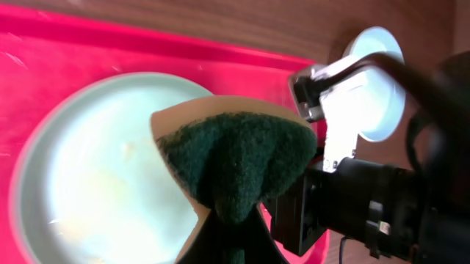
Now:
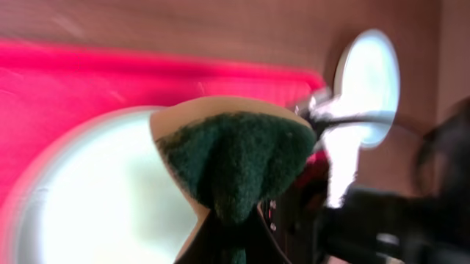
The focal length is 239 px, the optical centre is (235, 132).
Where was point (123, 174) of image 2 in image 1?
[118, 146]
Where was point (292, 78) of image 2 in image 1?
[293, 66]
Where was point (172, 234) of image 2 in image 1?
[165, 212]
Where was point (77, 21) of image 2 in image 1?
out of view
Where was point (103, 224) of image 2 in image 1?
[96, 193]
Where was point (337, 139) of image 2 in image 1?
[332, 110]
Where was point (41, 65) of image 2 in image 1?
[41, 29]
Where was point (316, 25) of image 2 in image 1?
[320, 16]
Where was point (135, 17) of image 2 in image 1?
out of view
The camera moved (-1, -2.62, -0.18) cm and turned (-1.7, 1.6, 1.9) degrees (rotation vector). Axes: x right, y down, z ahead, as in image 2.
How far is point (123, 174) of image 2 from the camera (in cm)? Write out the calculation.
In image 1: (118, 146)
Lens distortion: small
With the camera's turn undone = (118, 146) rotated by (1.7, -1.6, -1.9) degrees = (110, 143)
Parallax in y = 143 - 174 = -31 px
Pixels from centre = 143 - 132 = 11 px
Depth = (focal length · move down - pixels from centre · move ahead) / parallax = (239 · (-2.62) - 11 · (-0.18)) / (-31) = (-626.18 - (-1.98)) / (-31) = -624.2 / (-31) = 20.1 cm
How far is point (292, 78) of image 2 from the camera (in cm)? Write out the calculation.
In image 1: (293, 66)
Lens distortion: small
With the camera's turn undone = (293, 66) rotated by (1.7, -1.6, -1.9) degrees = (284, 57)
Parallax in y = 57 - 78 = -21 px
Pixels from centre = 57 - 132 = -75 px
Depth = (focal length · move down - pixels from centre · move ahead) / parallax = (239 · (-2.62) - (-75) · (-0.18)) / (-21) = (-626.18 - 13.5) / (-21) = -639.68 / (-21) = 30.5 cm
